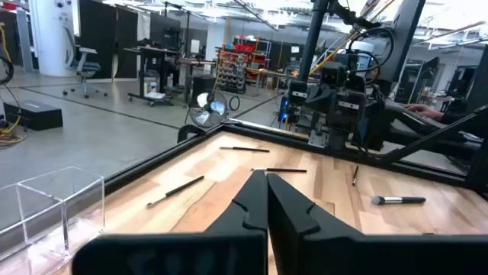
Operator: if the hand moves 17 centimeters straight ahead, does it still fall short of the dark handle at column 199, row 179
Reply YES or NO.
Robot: YES
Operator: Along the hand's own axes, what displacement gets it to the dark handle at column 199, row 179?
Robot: Go 0.087 meters left, 0.142 meters down and 0.260 meters forward.
